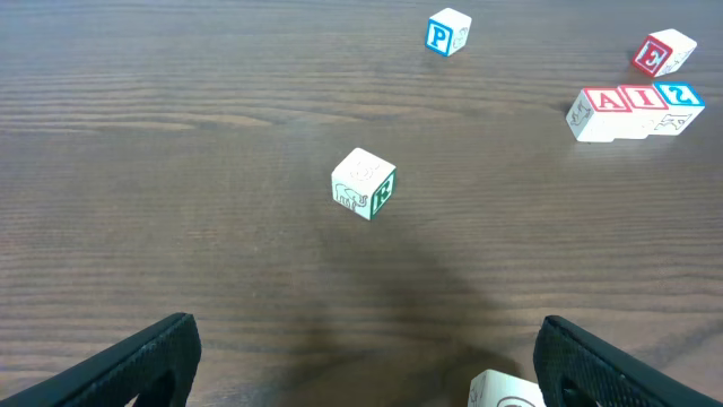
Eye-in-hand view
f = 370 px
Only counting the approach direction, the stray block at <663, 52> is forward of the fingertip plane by 11.5 in.
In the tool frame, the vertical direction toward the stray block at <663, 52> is up.
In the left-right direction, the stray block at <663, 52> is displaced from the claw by 10.8 in right.
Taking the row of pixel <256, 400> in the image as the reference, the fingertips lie above it.
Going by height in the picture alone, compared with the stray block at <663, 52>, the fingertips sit lower.
